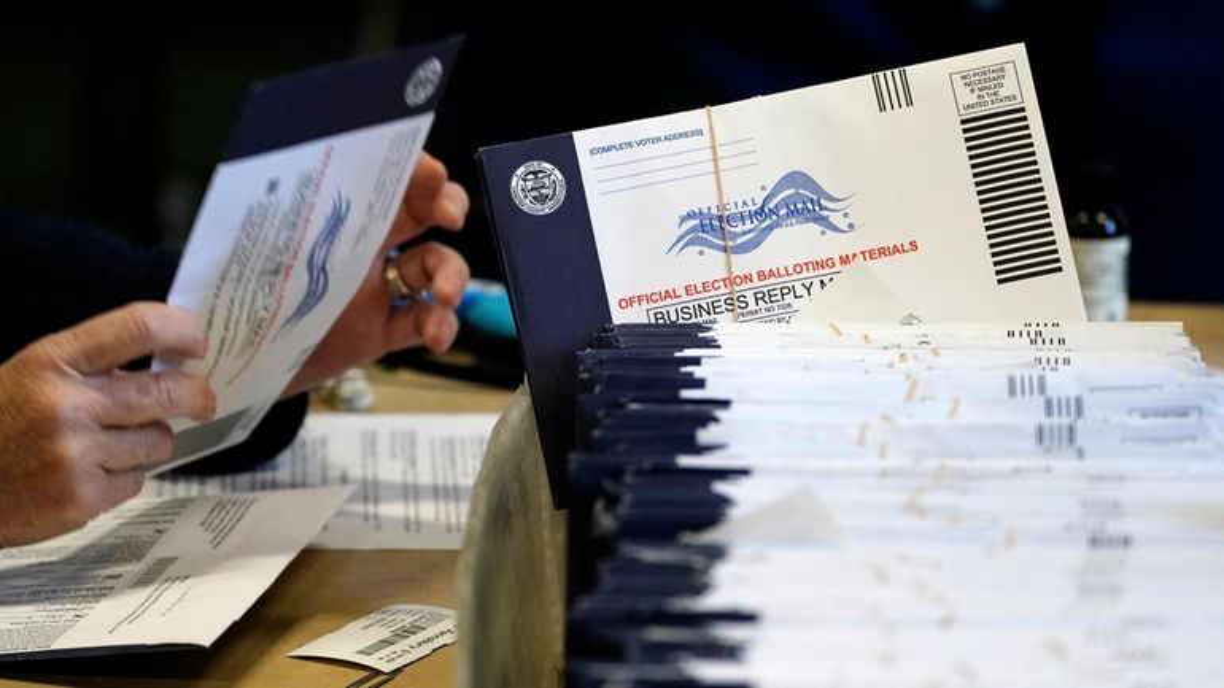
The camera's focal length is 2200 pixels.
Prompt: Work out how far the clear bottle in background is from the camera's viewpoint.
Response: 121.7 centimetres

Prompt: Tell me how far into the scene the official ballot envelope at [784, 216] sits, measured from the camera.
Response: 85.4 centimetres

Prompt: Depth of the surface at [849, 218] from the viewer?
Response: 86.0 centimetres

Prompt: How far does the white paper document at [296, 226] lie from the point of view of this shot?
Response: 98.0 centimetres

Prompt: What's the straight distance from the official ballot envelope at [784, 216] over to the clear bottle in background at [1099, 242]?
Response: 41.5 centimetres

